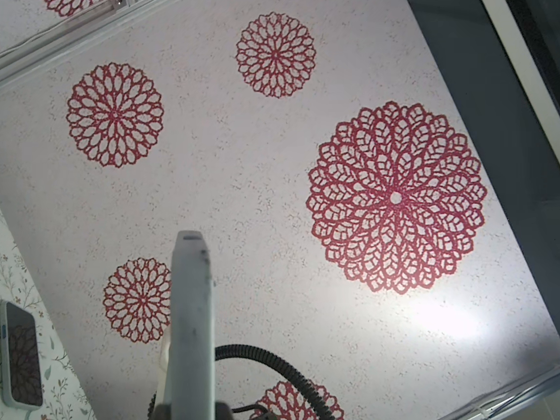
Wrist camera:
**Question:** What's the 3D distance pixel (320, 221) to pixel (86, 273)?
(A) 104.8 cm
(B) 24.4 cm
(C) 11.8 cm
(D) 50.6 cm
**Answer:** (D)

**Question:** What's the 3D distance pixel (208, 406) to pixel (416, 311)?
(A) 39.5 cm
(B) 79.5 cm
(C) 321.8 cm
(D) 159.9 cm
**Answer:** (B)

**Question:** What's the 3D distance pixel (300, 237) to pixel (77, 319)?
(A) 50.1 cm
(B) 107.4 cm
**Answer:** (A)

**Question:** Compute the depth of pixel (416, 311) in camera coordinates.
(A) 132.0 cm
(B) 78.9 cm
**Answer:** (B)

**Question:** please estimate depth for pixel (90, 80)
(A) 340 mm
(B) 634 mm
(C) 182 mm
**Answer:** (B)

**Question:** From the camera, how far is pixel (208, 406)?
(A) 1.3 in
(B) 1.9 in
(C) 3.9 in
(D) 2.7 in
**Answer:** (D)

